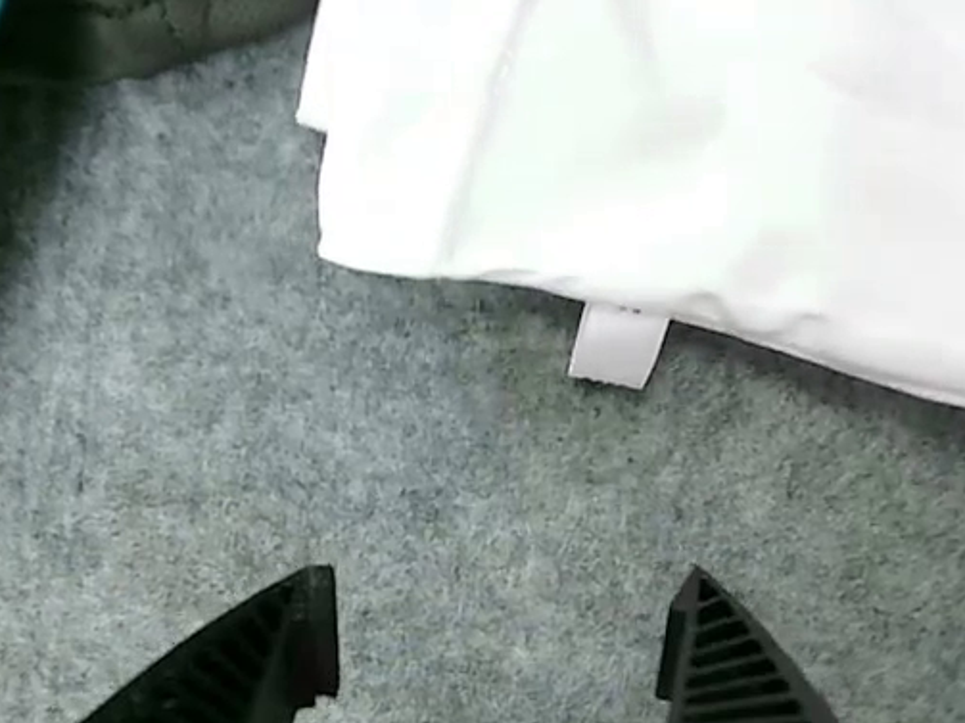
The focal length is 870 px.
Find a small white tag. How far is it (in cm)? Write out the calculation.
Position in the image: (616, 346)
Endpoints: (577, 337), (656, 355)
Apparent span = √((656 - 577)² + (355 - 337)²) = 81 px
Actual span ≈ 1.4 cm
Depth = focal length × actual span / apparent span = 870 × 1.4 / 81 = 15.0 cm
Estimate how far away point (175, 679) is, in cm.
10.1
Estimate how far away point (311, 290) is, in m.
0.164
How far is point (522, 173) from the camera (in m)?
0.131
